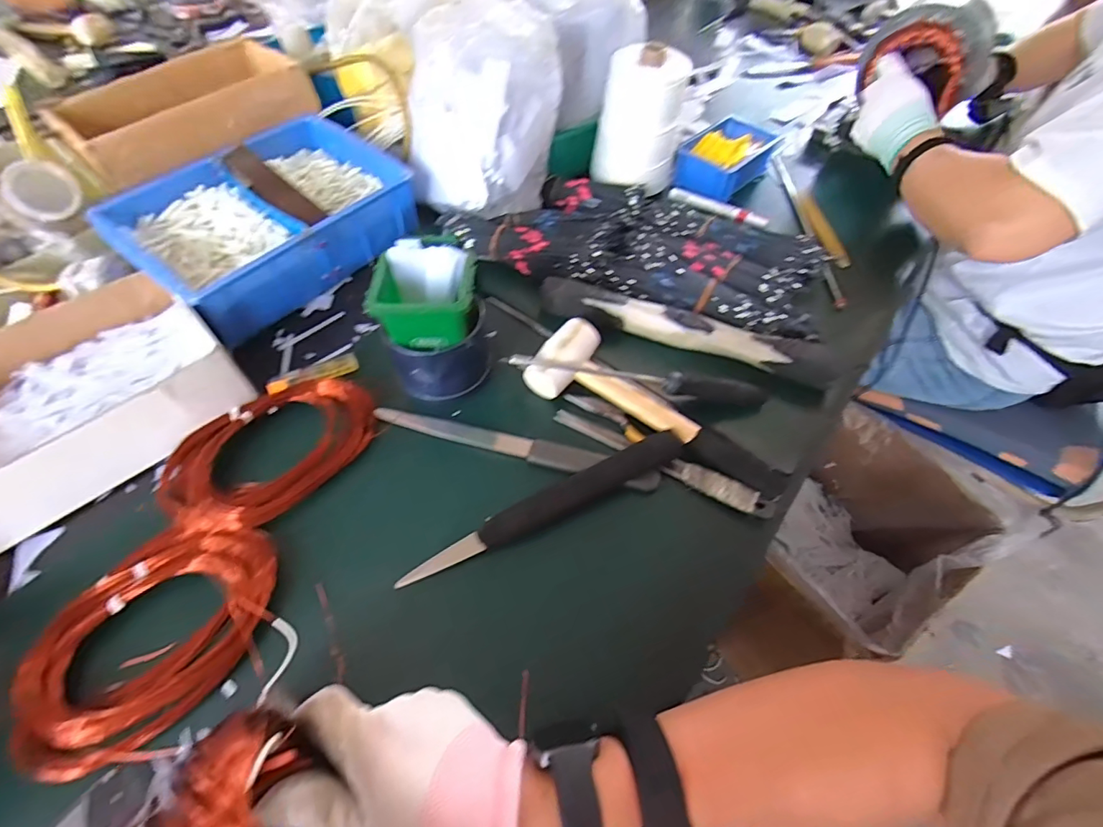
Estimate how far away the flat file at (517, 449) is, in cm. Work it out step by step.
Opposite edges: (374, 413), (659, 481)
Real span ≈ 27.6 cm
Apparent span = √((659 − 374)² + (481 − 413)²) = 293 px
Focal length ≈ 480 px
Distance = focal length × real span ÷ apparent span = 480 × 27.6 ÷ 293 = 45.2 cm
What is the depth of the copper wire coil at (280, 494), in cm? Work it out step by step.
Opposite edges: (167, 515), (370, 394)
Real span ≈ 21.7 cm
Apparent span = √((370 − 167)² + (515 − 394)²) = 236 px
Distance = focal length × real span ÷ apparent span = 480 × 21.7 ÷ 236 = 44.1 cm
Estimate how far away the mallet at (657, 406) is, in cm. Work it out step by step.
Opposite edges: (545, 344), (787, 476)
Real span ≈ 26.5 cm
Apparent span = √((787 − 545)² + (476 − 344)²) = 276 px
Distance = focal length × real span ÷ apparent span = 480 × 26.5 ÷ 276 = 46.1 cm
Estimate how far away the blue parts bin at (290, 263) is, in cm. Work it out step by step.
Opposite edges: (159, 285), (382, 149)
Real span ≈ 31.7 cm
Apparent span = √((382 − 159)² + (285 − 149)²) = 261 px
Distance = focal length × real span ÷ apparent span = 480 × 31.7 ÷ 261 = 58.3 cm
